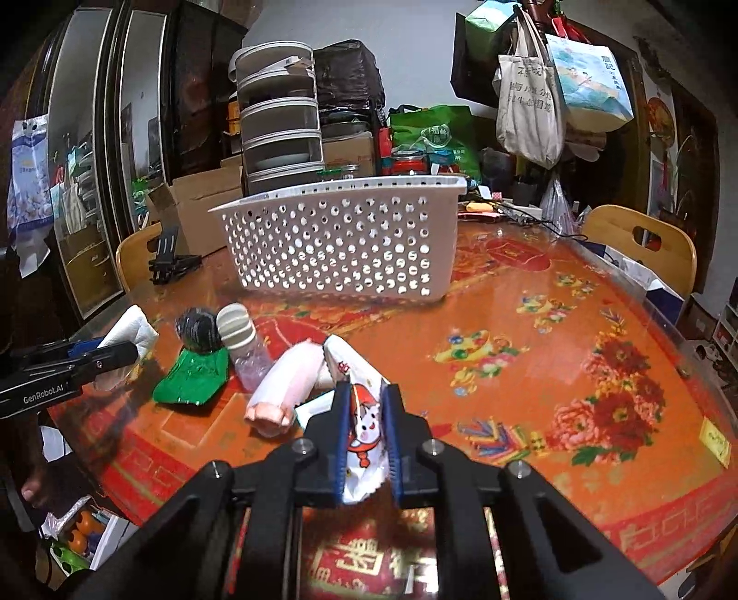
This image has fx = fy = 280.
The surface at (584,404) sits 0.154 metres from the camera.
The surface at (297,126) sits 0.638 metres from the camera.
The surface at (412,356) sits 0.230 metres from the camera.
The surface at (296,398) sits 0.168 metres from the camera.
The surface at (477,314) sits 0.274 metres from the camera.
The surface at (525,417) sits 0.158 metres from the camera.
